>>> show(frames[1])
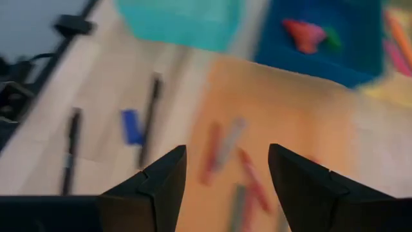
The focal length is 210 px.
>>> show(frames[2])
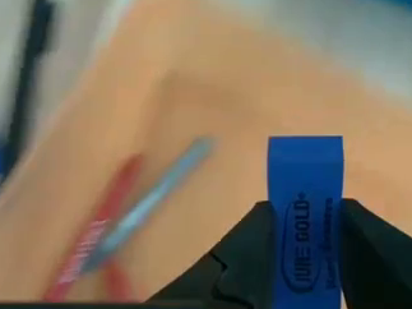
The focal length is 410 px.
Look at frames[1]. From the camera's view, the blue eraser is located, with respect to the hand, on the left.
